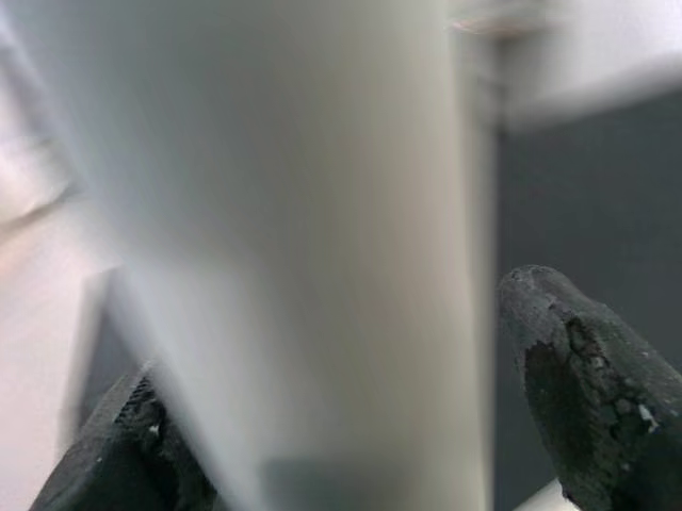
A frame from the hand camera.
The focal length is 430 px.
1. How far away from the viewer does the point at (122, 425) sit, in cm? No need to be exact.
6 cm
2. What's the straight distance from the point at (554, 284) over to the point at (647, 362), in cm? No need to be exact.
2 cm
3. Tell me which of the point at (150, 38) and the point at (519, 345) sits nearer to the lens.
the point at (150, 38)
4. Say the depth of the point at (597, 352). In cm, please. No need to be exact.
6 cm
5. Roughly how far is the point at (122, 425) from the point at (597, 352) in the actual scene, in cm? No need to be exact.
7 cm
